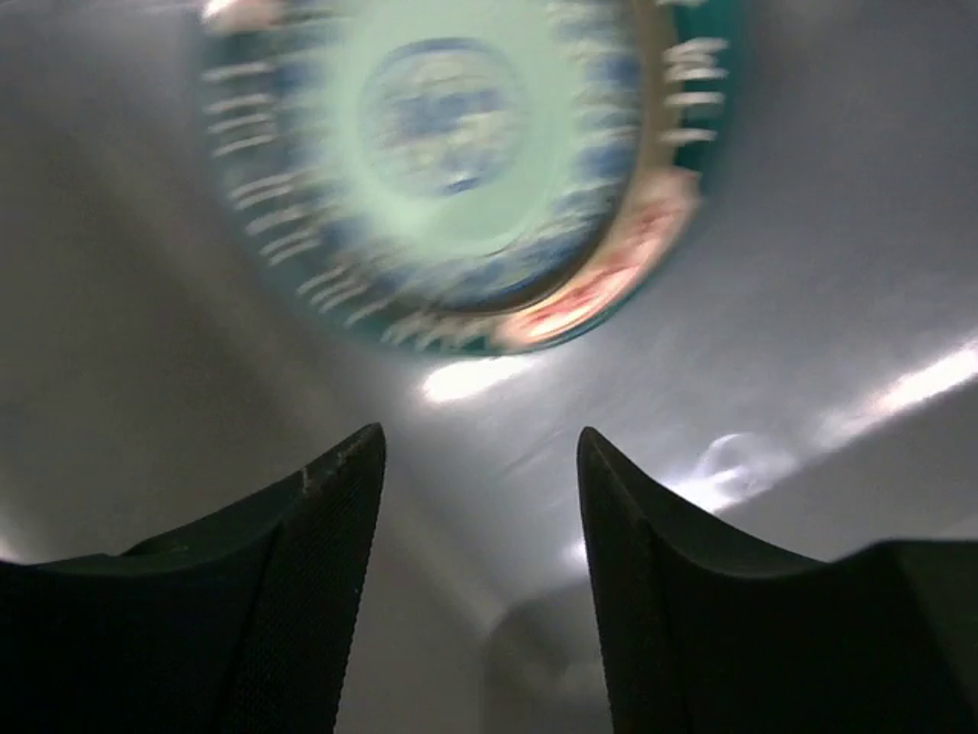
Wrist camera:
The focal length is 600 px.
**To center the gripper on the small teal patterned plate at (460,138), go left or right? Tell me briefly.**
Easy: left.

**The small teal patterned plate — how far ahead of the fingertips along the approach axis in cm? Tell me briefly.**
The small teal patterned plate: 13.5 cm.

